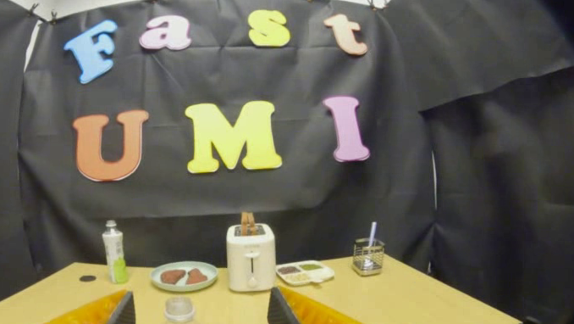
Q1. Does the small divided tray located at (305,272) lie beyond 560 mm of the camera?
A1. yes

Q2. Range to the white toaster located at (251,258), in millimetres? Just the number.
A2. 630

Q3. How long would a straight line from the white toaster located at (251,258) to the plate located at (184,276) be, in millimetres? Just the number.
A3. 237

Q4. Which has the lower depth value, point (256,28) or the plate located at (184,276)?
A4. plate located at (184,276)

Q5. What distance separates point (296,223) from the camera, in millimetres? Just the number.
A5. 990

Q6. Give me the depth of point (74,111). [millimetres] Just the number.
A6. 834

